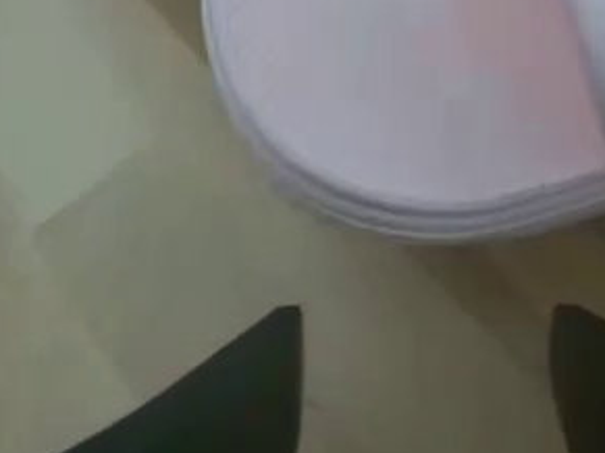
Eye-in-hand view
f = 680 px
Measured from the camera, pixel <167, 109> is 196mm away.
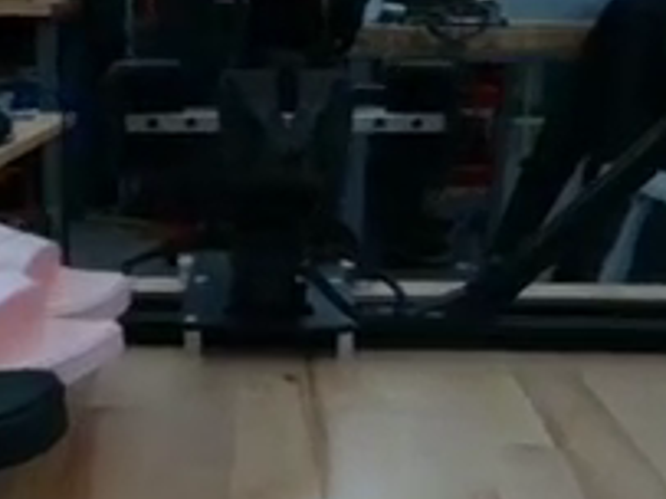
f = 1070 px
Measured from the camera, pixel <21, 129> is 2333mm away.
